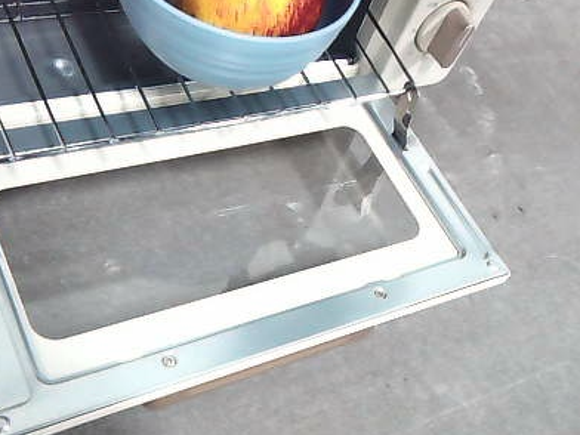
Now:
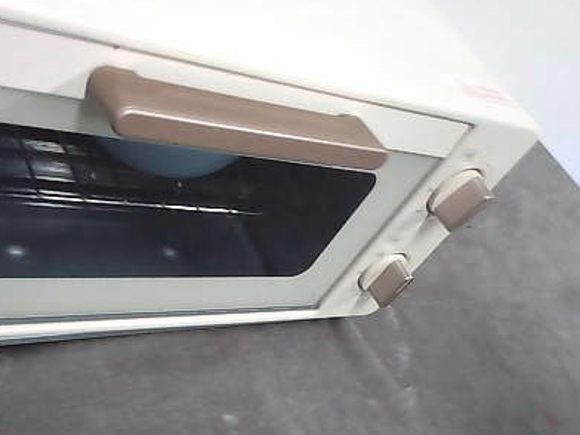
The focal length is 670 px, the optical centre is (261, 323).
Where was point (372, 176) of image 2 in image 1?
out of view
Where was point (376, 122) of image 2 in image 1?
out of view
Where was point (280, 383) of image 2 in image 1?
[346, 167]
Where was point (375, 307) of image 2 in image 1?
[440, 70]
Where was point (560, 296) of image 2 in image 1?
out of view
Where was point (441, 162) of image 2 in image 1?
out of view
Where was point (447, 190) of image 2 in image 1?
out of view
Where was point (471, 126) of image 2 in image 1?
out of view
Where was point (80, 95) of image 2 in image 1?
out of view
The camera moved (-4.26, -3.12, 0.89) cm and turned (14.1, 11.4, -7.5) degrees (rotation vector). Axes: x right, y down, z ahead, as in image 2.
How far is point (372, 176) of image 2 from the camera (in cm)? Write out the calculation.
Same point in image 1: out of view, so can't triangulate
Depth by eye ≈ 37.1 cm
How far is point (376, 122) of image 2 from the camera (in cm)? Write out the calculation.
Same point in image 1: out of view, so can't triangulate
Depth by eye ≈ 32.8 cm
